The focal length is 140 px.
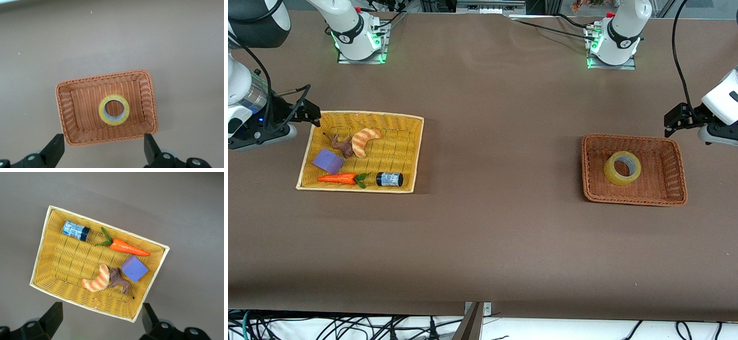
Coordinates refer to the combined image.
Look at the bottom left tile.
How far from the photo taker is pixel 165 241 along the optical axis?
0.481 m

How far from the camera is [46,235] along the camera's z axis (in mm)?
425

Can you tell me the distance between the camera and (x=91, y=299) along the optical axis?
0.493 metres

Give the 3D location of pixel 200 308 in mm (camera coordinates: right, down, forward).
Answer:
(346, 209, 533)

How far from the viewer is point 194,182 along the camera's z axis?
44.1 centimetres

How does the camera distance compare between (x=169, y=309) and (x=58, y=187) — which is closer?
(x=58, y=187)

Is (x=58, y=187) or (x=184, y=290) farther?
(x=184, y=290)

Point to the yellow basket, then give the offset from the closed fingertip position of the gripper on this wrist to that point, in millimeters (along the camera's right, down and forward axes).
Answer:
(39, 259), offset (-231, -50, 276)

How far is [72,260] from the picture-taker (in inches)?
19.59

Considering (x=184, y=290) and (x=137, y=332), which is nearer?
(x=184, y=290)

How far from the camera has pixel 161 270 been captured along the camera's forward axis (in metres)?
0.503

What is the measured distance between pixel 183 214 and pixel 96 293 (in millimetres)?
423

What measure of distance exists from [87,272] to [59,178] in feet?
1.087

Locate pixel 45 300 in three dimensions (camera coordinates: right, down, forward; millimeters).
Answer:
(-271, 178, 539)

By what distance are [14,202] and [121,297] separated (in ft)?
1.669

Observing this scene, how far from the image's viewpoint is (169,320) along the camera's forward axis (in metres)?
0.545

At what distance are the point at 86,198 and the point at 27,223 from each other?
229mm

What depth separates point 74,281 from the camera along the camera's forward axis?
0.515 meters
